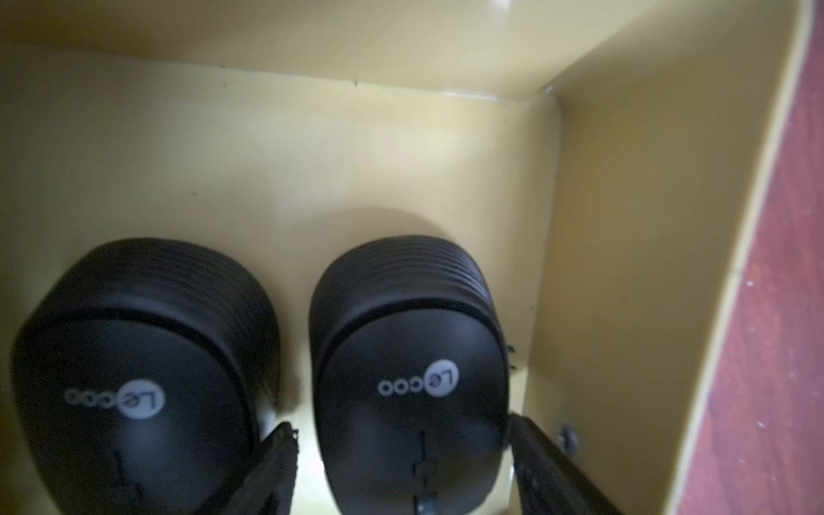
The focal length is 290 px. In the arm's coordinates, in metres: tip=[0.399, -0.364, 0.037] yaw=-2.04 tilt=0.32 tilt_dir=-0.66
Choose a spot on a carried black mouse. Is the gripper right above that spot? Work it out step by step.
Carried black mouse: at (410, 369)
Going straight down, the gripper lands at: (405, 429)
Gap right in the image ≈ 0.001 m
Gap up in the image ≈ 0.026 m
Image right, in the arm's axes = (cos(yaw), sin(yaw)) = (cos(-2.04), sin(-2.04)) = (-0.452, -0.892)
Image up, in the arm's axes = (-sin(yaw), cos(yaw)) = (0.892, -0.452)
Move = gap right × image right + gap up × image up = 0.001 × (-0.452, -0.892) + 0.026 × (0.892, -0.452) = (0.023, -0.013) m
New position = tip + move = (0.399, -0.364) + (0.023, -0.013) = (0.422, -0.377) m
Distance to move = √(0.023² + (-0.013)²) = 0.026 m
Lined up (within 0.02 m)? 0.026 ≥ 0.02, so no
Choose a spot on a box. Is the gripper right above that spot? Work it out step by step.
Box: at (564, 134)
Going straight down, the gripper lands at: (405, 429)
Gap right in the image ≈ 0.053 m
Gap up in the image ≈ 0.088 m
Image right, in the arm's axes = (cos(yaw), sin(yaw)) = (cos(-2.04), sin(-2.04)) = (-0.452, -0.892)
Image up, in the arm's axes = (-sin(yaw), cos(yaw)) = (0.892, -0.452)
Move = gap right × image right + gap up × image up = 0.053 × (-0.452, -0.892) + 0.088 × (0.892, -0.452) = (0.055, -0.087) m
New position = tip + move = (0.399, -0.364) + (0.055, -0.087) = (0.454, -0.451) m
Distance to move = √(0.055² + (-0.087)²) = 0.103 m
Lined up (within 0.02 m)? 0.103 ≥ 0.02, so no
